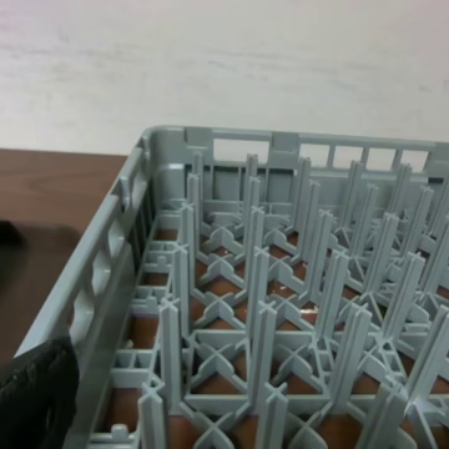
The grey rack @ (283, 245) on the left side of the tool? (Y/N)
N.
Looking down the gripper's axis, how far ahead of the tips is the grey rack?
The approach depth from the fingertips to the grey rack is about 28.8 centimetres.
